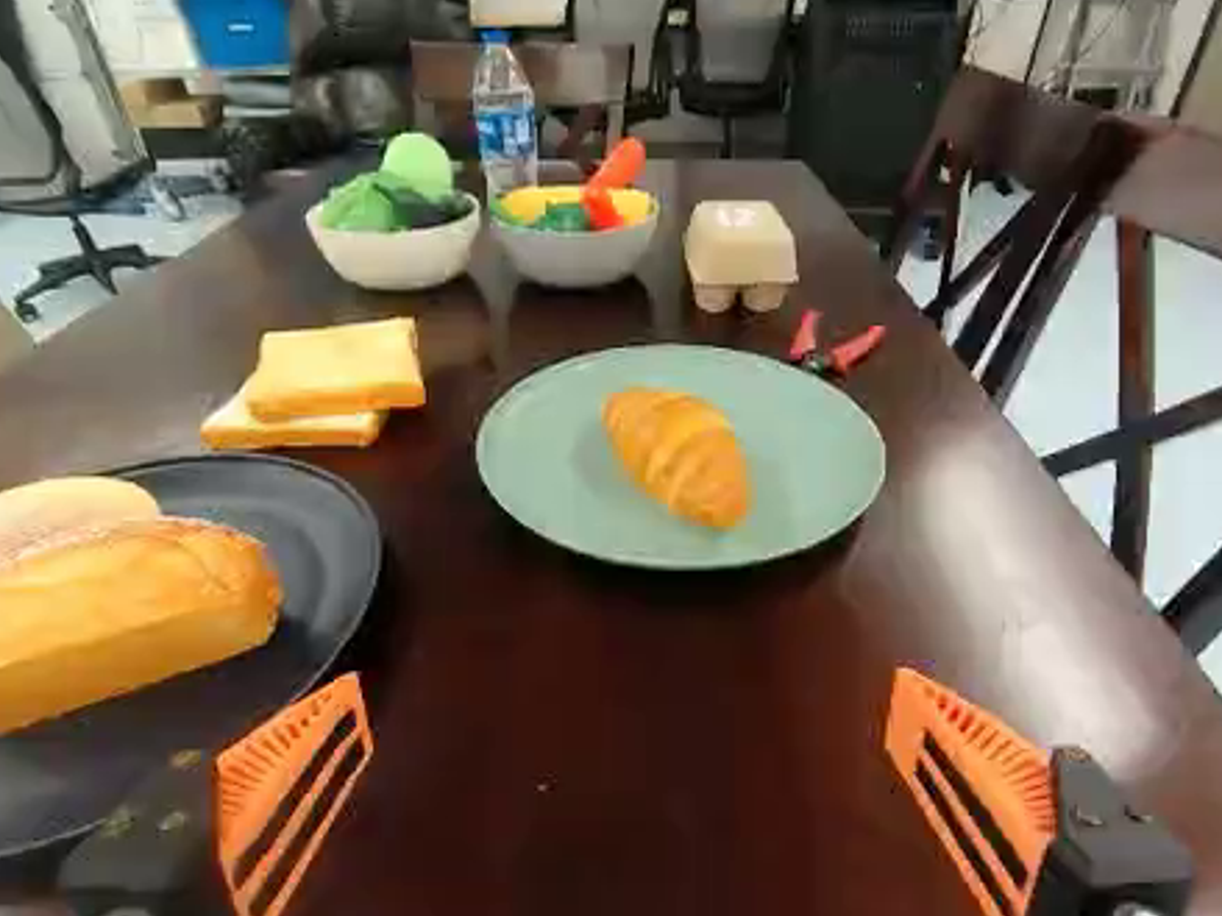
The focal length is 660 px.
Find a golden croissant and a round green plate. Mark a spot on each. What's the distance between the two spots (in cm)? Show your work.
Golden croissant: pixel (677, 452), depth: about 38.1 cm
Round green plate: pixel (530, 458), depth: about 42.9 cm
Offset across the image: about 9.2 cm
Depth offset = 42.9 - 38.1 = 4.8 cm
Distance = sqrt(offset across the image^2 + depth offset^2) = sqrt(9.2^2 + 4.8^2) = 10.4 cm
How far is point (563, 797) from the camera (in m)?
0.26
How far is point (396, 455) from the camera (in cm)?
45.2
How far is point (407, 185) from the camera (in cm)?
60.0
